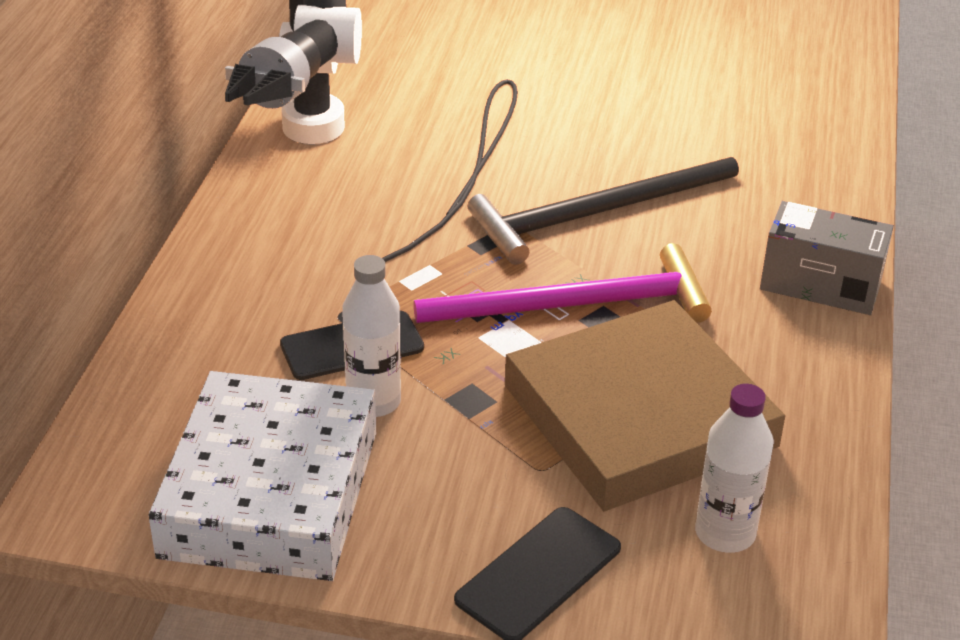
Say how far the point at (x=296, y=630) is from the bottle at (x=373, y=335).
0.80 m
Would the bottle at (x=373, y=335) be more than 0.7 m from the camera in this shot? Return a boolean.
True
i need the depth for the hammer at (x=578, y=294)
1.73 m
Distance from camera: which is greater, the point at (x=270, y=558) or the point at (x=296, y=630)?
The point at (x=296, y=630)
